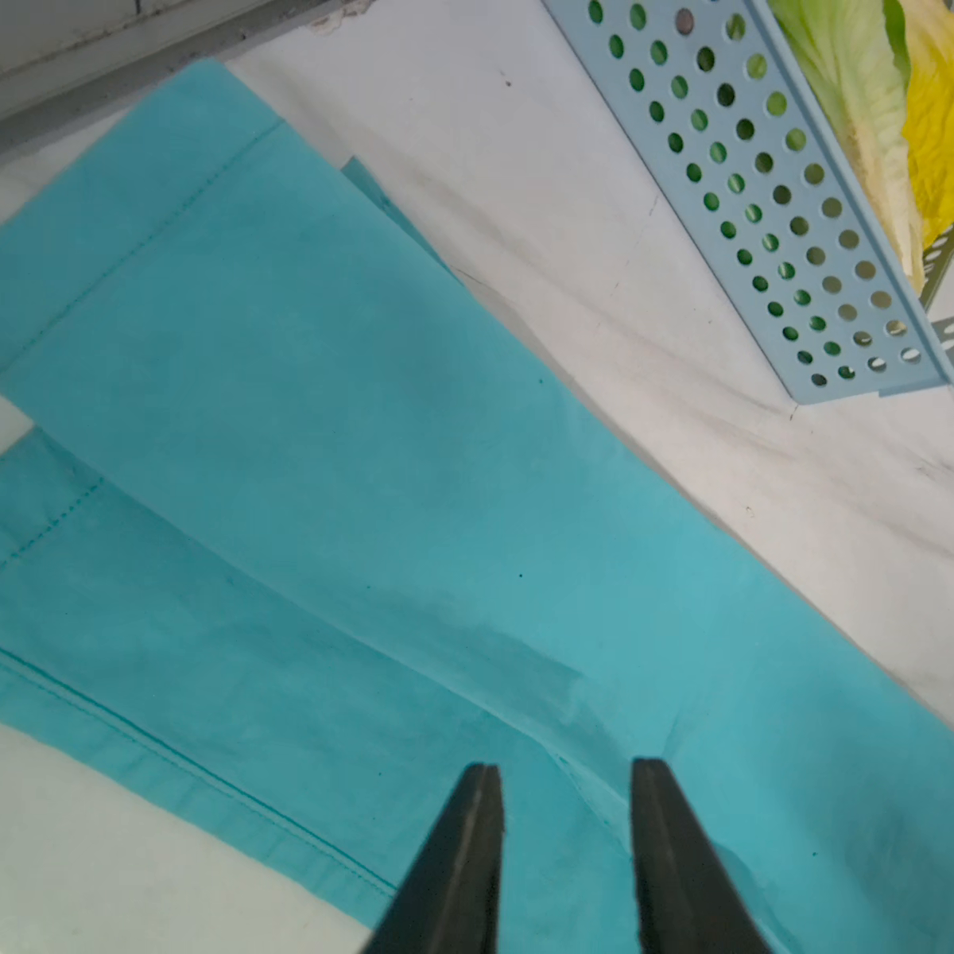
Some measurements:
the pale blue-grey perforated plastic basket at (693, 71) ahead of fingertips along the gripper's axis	8.1 inches
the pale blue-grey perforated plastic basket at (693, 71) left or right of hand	right
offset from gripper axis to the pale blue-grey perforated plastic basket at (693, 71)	2.3 inches to the right, 5.1 inches up
